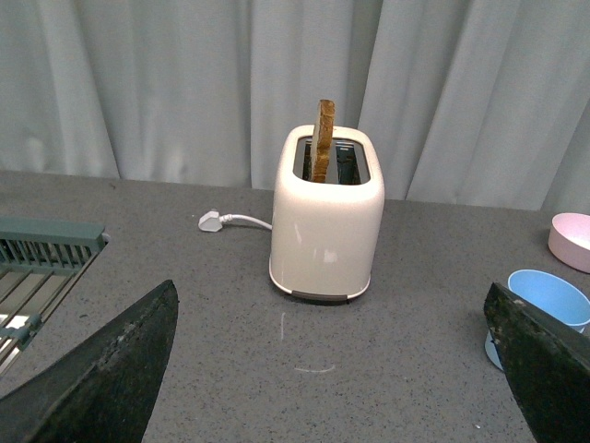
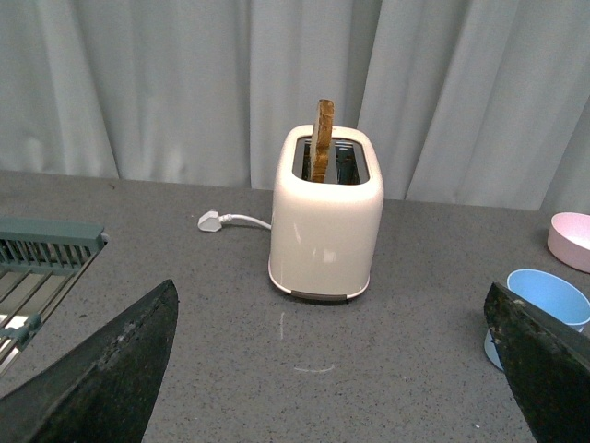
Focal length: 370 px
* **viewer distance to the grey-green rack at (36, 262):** 60.5 centimeters
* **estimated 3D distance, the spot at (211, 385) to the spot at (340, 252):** 20.2 centimeters
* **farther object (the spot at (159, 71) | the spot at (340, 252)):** The spot at (159, 71)
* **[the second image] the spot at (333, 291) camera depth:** 46.8 centimeters
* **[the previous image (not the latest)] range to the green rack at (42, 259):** 60.6 centimeters
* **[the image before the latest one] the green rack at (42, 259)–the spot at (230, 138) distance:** 37.8 centimeters
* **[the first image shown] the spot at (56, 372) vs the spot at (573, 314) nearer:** The spot at (56, 372)
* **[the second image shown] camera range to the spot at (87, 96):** 64.9 centimeters
